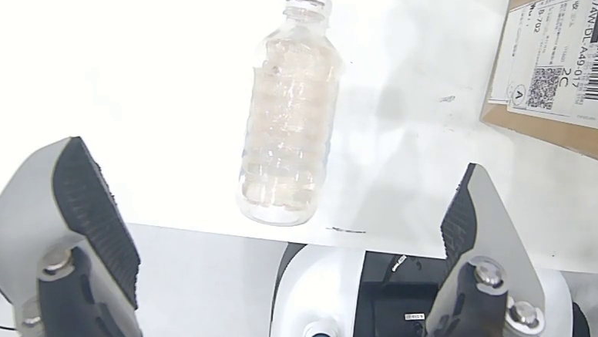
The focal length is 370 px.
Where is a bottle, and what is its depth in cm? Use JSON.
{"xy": [296, 65], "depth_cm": 26.1}
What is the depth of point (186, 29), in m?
0.312
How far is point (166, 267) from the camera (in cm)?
105.4
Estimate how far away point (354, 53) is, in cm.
31.0
